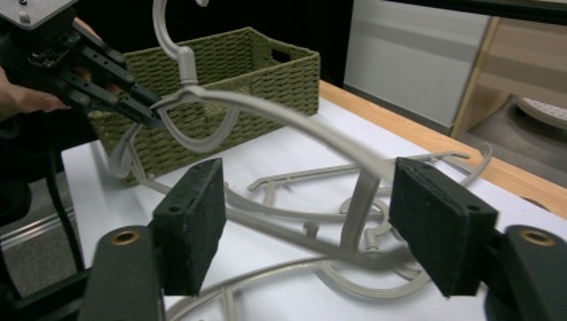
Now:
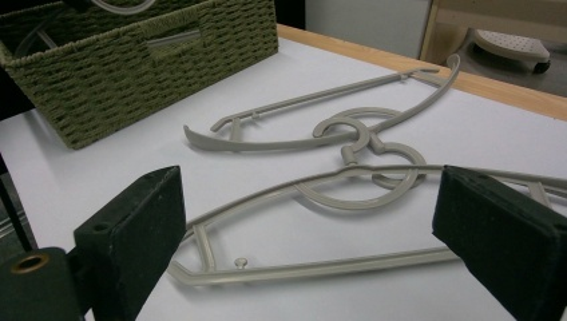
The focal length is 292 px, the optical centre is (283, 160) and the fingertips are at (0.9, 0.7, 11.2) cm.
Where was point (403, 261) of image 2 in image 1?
out of view
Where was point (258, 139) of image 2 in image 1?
[289, 206]
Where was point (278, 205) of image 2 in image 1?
[299, 276]
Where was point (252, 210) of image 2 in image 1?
[275, 277]
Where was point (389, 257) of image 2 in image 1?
out of view
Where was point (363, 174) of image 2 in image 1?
[382, 261]
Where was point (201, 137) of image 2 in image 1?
[238, 196]
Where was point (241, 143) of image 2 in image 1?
[273, 208]
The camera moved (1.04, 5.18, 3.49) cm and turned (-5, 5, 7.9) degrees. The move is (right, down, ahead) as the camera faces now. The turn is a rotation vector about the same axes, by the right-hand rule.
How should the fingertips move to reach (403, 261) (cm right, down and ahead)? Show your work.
Same point in image 1: out of view, so can't triangulate
Estimated depth ~ 22.8 cm
Right of the camera ~ 9.5 cm
Down from the camera ~ 8.0 cm
Offset = (right, down, depth) - fingertips = (9.5, 8.0, 22.8) - (0.9, 0.7, 11.2) = (8.6, 7.3, 11.6) cm
If I closed now, would that point be between the fingertips? no
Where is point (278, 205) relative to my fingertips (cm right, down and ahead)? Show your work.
Same point in image 1: (299, 276)
Lens distortion: small
Corrected for the turn = (299, 276) rotated by (5, -5, -7.9) degrees = (287, 246)
Disparity in y = 246 - 205 = 41 px
Pixels from centre = 246 - 160 = 86 px
Depth = (focal length * move down - pixels from centre * move ahead) / disparity = (292 * 5.18 - 86 * 3.49) / 41 = (1512.56 - 300.14) / 41 = 1212.42 / 41 = 29.6 cm
Right of the camera = (x - centre x) * depth / focal length = (278 - 283) * 29.6 / 292 = -0.5 cm
Down from the camera = (y - centre y) * depth / focal length = (205 - 160) * 29.6 / 292 = 4.6 cm
Offset = (right, down, depth) - fingertips = (-0.5, 4.6, 29.6) - (0.9, 0.7, 11.2) = (-1.4, 3.9, 18.4) cm
If I closed now, would that point be between the fingertips? no
